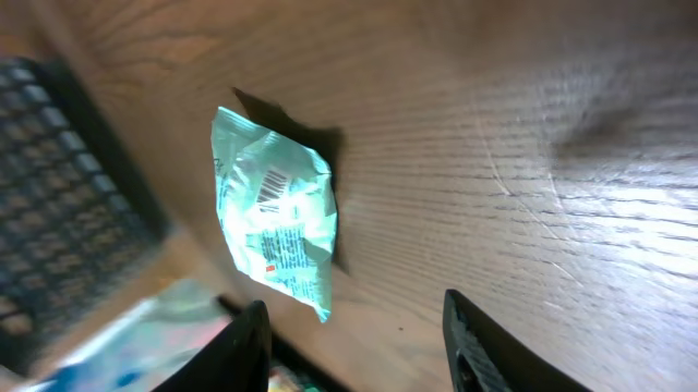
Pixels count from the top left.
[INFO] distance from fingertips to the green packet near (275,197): 9 centimetres
